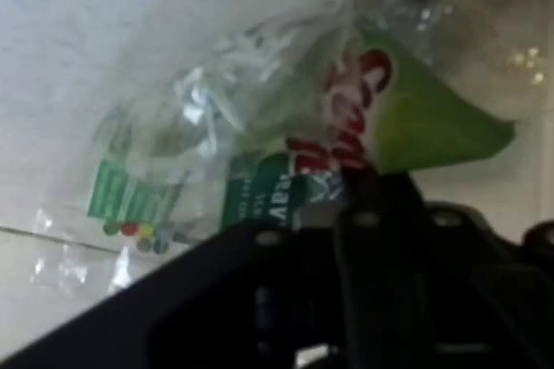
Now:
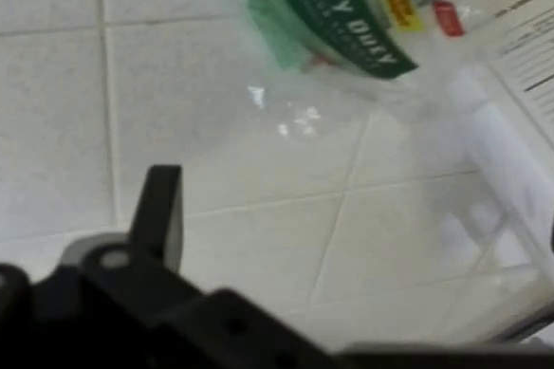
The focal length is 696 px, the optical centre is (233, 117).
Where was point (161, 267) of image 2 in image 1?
on the gripper
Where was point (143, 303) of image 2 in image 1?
on the gripper
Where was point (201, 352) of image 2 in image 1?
on the gripper
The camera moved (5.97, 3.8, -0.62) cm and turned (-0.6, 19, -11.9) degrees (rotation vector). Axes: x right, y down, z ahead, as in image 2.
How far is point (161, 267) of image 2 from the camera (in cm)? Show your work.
Match in image 1: it moves with the camera, so can't triangulate
Estimated depth ≈ 11.3 cm
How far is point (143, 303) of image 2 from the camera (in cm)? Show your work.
Match in image 1: it moves with the camera, so can't triangulate
Estimated depth ≈ 10.3 cm
